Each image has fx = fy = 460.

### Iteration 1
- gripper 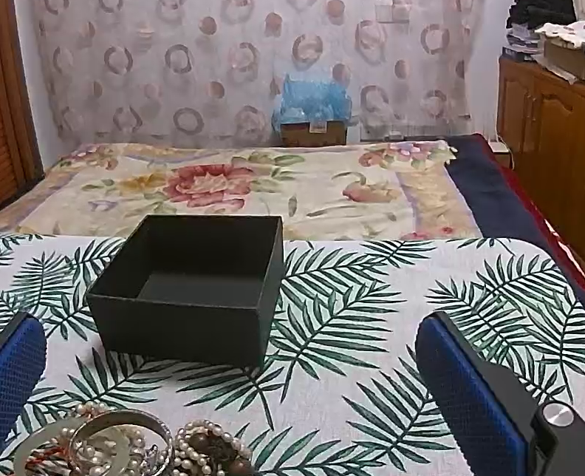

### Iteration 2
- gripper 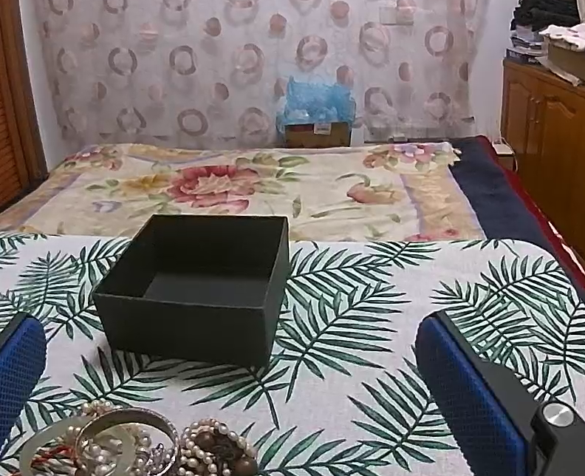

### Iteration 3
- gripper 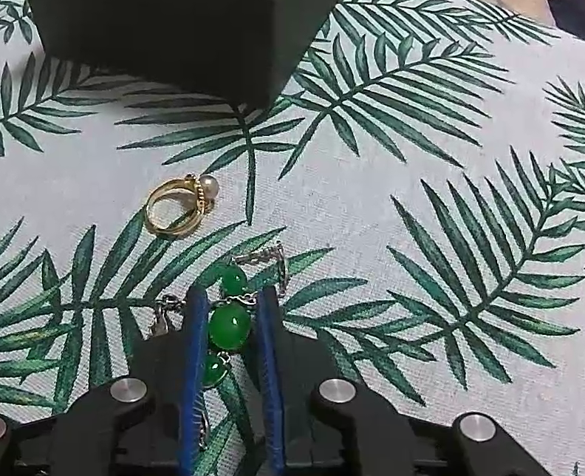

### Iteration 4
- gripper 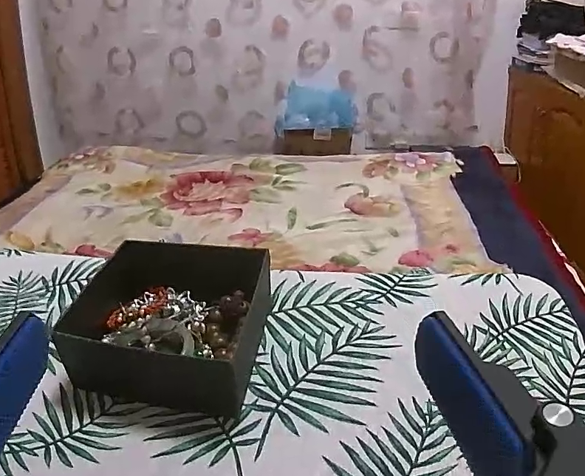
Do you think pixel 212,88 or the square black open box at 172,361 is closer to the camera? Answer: The square black open box at 172,361 is nearer.
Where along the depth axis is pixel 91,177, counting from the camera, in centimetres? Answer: Looks like 131.4 cm.
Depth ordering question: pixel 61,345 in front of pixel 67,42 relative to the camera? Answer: yes
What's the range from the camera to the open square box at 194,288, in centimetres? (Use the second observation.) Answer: Maybe 40.4 cm.
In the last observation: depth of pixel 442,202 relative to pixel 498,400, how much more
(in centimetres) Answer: 112.5 cm more distance.
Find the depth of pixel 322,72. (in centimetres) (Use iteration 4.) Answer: Close to 207.3 cm.
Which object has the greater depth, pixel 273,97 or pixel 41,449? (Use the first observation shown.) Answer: Looks like pixel 273,97.
